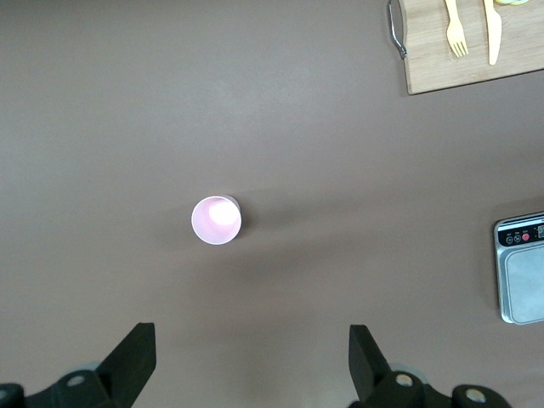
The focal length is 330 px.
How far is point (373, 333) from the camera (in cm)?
63.5
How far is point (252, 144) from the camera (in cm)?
57.0
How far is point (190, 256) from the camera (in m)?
0.605
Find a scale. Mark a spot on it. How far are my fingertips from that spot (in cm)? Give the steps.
Where the fingertips would meet: pixel (253, 332), depth ≈ 16.4 cm
Scale: pixel (520, 234), depth ≈ 58.1 cm
Forward = object depth - fingertip depth = 58.1 - 16.4 = 41.7 cm
Right of the fingertips ≈ 44.8 cm
Down from the fingertips ≈ -1.5 cm
Straight-line distance = √(forward² + right² + down²) = √(41.7² + 44.8² + (-1.5)²) = 61.2 cm
